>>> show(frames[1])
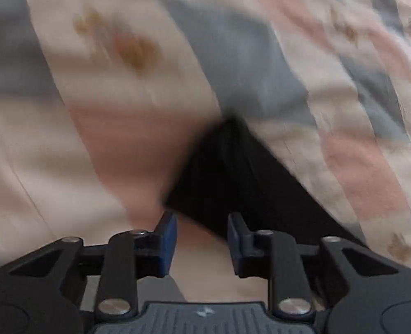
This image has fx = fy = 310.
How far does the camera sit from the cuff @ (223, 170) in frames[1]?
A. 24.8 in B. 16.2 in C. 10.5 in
C

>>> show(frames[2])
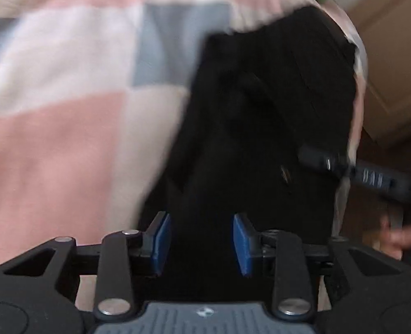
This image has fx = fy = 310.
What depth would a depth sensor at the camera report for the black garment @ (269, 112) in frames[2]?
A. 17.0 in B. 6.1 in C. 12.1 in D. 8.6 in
C

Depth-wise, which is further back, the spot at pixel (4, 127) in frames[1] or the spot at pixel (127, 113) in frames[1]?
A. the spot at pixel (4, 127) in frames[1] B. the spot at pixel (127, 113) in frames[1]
B

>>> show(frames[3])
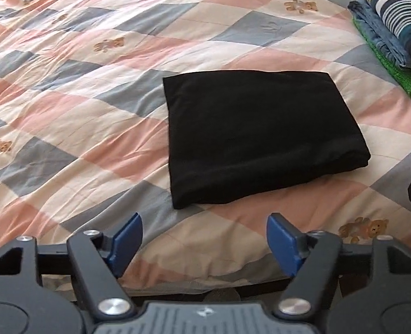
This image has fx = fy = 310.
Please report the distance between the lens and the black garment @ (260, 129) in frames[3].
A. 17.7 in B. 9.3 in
A

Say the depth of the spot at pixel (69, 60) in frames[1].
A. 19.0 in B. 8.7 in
B

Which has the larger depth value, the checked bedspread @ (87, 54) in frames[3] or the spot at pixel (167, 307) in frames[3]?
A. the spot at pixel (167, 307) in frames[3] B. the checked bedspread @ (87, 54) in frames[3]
B

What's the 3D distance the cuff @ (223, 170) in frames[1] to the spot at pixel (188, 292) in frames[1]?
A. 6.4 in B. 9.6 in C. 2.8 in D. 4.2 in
D

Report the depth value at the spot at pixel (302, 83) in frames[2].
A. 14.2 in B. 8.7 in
A

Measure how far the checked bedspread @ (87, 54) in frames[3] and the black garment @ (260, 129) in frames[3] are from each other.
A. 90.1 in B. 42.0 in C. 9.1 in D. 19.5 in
D

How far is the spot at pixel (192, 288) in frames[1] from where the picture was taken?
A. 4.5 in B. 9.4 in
B

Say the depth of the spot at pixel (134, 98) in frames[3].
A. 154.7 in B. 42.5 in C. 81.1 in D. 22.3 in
D

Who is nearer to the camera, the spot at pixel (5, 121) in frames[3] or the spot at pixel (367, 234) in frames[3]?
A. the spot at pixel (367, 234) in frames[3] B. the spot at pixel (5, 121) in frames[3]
A

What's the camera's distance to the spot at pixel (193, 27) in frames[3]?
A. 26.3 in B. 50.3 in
A

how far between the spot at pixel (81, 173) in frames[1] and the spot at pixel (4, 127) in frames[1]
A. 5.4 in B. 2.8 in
B

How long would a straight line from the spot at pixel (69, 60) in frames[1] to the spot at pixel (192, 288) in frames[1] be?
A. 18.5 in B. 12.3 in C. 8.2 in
C

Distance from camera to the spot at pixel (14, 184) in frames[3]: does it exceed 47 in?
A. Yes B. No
B

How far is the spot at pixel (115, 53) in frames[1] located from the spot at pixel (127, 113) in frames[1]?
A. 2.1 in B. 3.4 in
A

